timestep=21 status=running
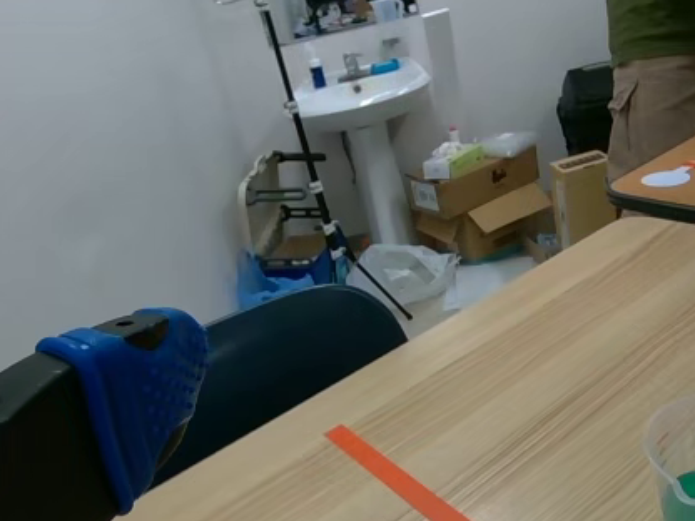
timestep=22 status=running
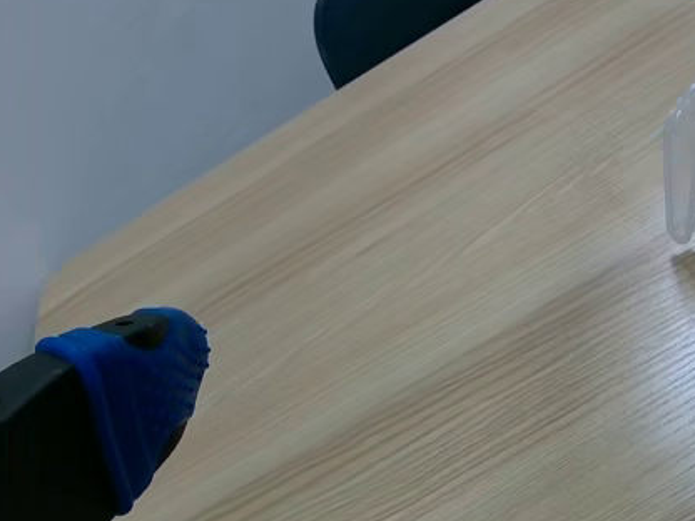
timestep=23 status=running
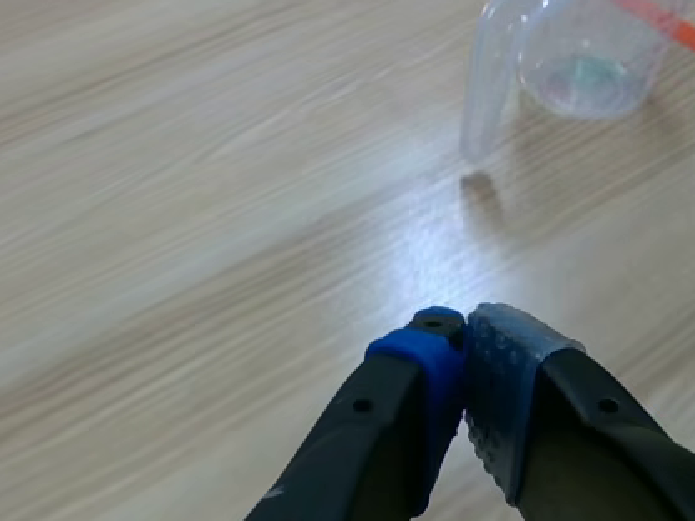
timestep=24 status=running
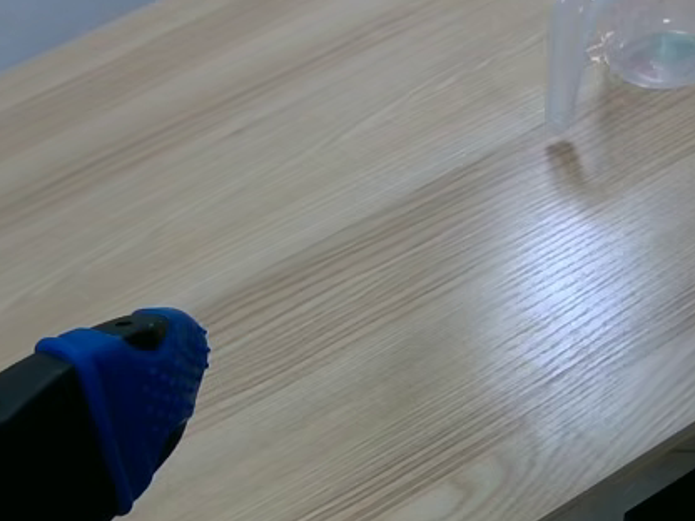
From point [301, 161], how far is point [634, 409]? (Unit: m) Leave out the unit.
0.26
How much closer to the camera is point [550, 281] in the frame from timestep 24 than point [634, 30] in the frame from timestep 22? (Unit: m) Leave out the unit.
0.20
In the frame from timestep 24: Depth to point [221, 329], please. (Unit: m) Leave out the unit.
0.37
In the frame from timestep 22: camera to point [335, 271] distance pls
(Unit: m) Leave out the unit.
0.50
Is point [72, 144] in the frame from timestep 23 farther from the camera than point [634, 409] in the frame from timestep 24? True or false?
True.
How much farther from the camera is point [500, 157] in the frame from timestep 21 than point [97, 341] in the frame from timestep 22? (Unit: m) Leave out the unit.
2.31
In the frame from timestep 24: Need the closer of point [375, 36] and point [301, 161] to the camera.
point [301, 161]
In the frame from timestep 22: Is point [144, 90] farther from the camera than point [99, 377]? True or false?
True.
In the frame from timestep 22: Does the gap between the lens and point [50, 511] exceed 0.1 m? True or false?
False.
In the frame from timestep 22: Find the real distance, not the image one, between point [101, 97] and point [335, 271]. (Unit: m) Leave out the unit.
0.42
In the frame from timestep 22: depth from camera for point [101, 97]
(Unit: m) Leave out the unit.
0.76
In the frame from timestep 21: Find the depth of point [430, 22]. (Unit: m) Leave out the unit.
2.49
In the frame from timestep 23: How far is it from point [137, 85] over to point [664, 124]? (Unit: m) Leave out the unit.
0.31
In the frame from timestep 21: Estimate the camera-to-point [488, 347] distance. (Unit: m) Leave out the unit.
0.66
